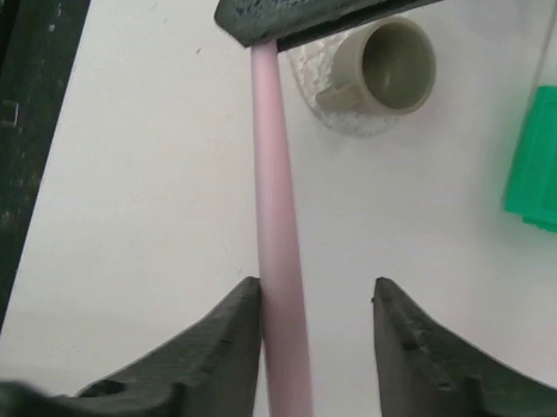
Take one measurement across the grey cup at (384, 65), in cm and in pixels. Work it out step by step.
Actual size ~ 7.3 cm
Edge pixels: (333, 63), (434, 67)
Size in the image = sqrt((434 - 333)**2 + (67 - 63)**2) = 101 px
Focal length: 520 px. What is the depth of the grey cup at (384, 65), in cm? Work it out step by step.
Depth = focal length * actual size / size in the image = 520 * 7.3 / 101 = 37.6 cm
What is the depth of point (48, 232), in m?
0.312
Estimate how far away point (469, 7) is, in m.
0.447
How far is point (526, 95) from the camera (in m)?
0.496
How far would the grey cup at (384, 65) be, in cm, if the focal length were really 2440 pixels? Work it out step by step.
Depth = focal length * actual size / size in the image = 2440 * 7.3 / 101 = 176.4 cm
